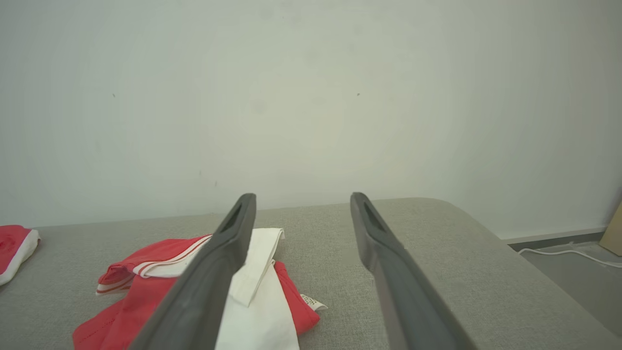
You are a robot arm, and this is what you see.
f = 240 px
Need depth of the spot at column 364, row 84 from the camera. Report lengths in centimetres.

55.1cm.

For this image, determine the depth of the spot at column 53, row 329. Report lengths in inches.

9.3in.

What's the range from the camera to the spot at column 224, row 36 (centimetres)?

49.7cm.

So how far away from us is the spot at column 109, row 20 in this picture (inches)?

18.5in.

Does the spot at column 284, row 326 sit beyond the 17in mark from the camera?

No.

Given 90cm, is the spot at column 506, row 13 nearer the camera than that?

Yes.

